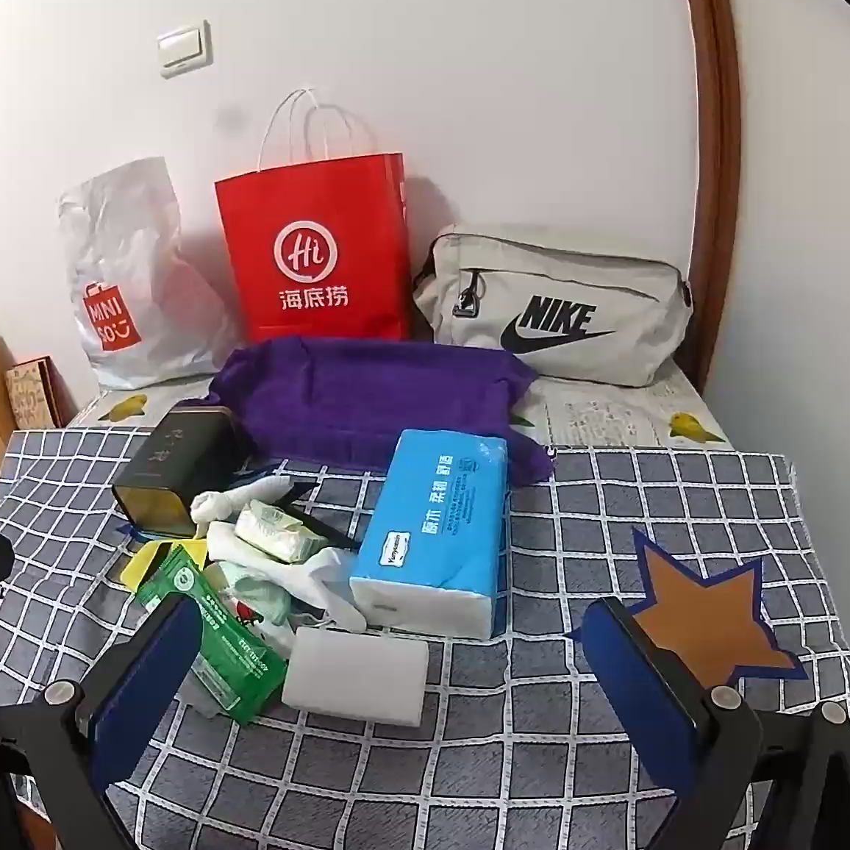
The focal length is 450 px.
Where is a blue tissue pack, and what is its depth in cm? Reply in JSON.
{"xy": [425, 573], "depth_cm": 26.4}
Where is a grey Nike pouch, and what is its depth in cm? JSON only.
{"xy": [580, 314], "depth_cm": 49.1}
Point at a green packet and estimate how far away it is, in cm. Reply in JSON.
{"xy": [237, 666], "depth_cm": 26.0}
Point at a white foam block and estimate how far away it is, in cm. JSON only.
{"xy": [339, 673], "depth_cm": 24.1}
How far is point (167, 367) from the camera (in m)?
0.574
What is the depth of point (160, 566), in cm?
29.4
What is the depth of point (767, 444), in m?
0.492
